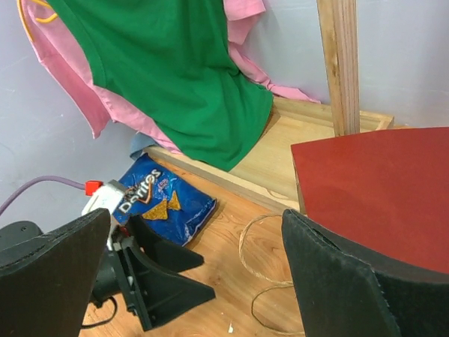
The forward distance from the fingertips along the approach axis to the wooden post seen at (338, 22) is 9 inches.
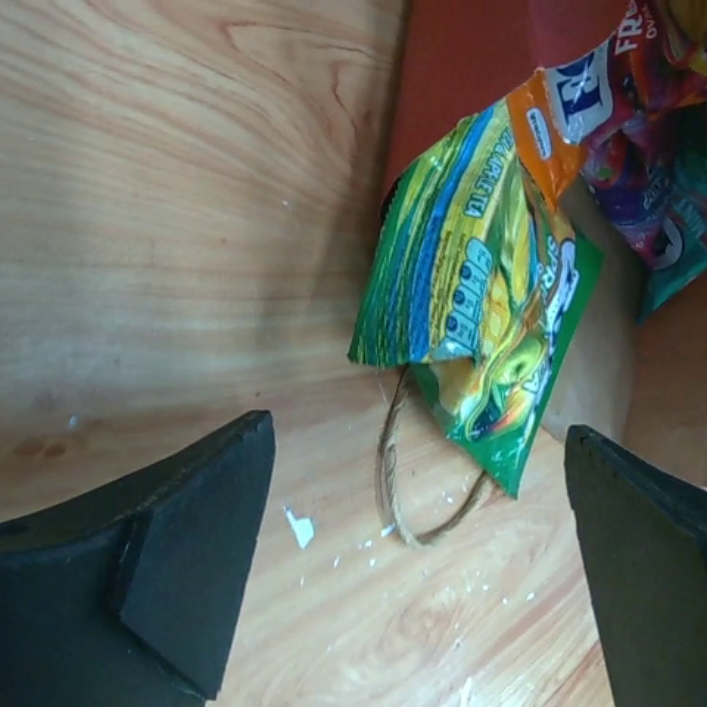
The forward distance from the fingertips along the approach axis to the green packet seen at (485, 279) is 2 inches.
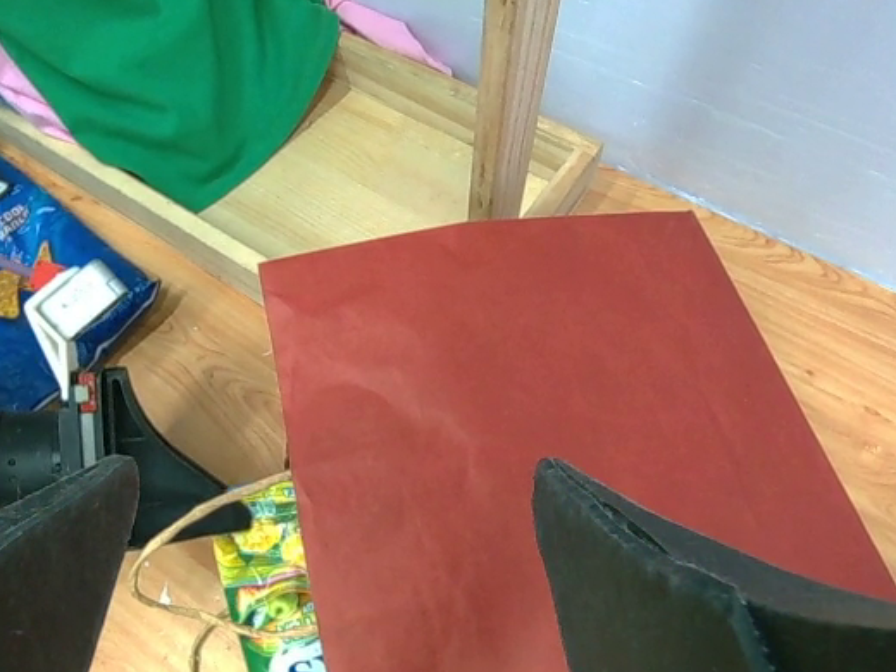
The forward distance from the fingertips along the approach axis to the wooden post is 9 inches.
